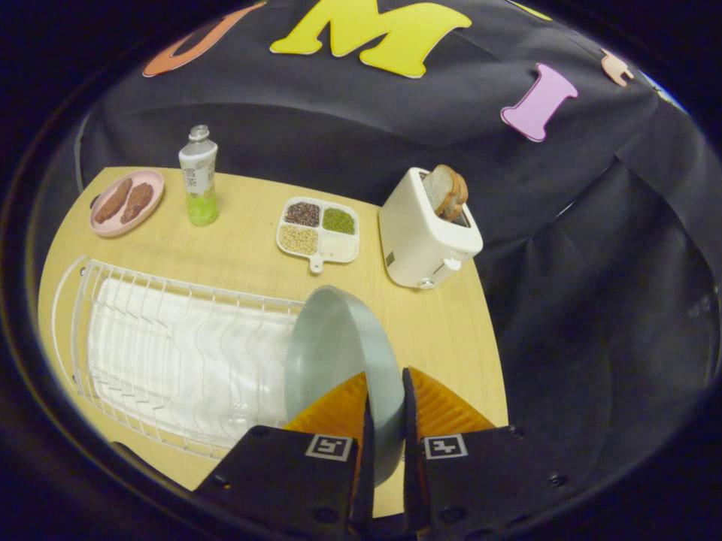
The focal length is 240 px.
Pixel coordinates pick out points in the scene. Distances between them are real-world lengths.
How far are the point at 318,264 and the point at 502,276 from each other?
0.83 metres

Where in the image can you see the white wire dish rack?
[174, 353]

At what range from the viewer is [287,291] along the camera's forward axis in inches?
16.17

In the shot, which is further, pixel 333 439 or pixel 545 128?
pixel 545 128

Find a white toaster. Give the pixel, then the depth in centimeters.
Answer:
(426, 236), 39.3 centimeters

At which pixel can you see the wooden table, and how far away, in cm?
(444, 330), 47.5 cm

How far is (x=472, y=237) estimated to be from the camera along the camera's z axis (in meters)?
0.41

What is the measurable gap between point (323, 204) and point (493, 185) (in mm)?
512

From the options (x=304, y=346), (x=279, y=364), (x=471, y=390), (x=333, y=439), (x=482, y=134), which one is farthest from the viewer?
(x=482, y=134)

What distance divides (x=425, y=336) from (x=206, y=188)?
1.716ft

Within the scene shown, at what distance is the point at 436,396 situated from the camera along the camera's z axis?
0.328 feet

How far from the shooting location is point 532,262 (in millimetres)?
783

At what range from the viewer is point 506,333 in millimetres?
831

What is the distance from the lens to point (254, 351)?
1.039 feet

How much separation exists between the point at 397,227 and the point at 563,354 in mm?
743

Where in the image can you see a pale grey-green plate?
(331, 346)

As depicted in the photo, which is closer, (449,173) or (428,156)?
(449,173)

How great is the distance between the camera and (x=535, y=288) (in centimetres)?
74.5

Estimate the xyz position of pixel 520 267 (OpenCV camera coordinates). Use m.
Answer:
(0.647, -0.016, 0.835)

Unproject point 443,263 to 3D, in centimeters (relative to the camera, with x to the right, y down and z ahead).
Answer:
(15.0, -1.6, 42.7)

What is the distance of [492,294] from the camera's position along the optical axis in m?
0.96
